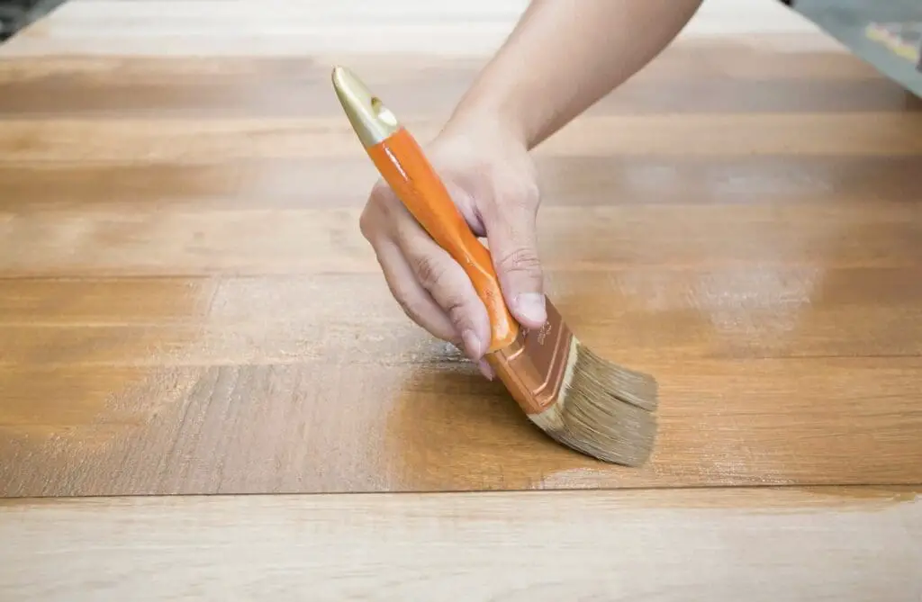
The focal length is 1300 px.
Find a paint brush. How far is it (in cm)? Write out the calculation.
Location: (514, 348)
Edge pixels: (332, 75), (637, 464)
Size in the image = √((637 - 332)² + (464 - 75)²) = 494 px
Physical size ≈ 23.0 cm
Depth = focal length · physical size / size in the image = 1300 · 23.0 / 494 = 60.5 cm
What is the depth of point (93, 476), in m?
0.594
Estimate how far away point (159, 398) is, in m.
0.637
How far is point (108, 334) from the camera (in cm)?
68.2
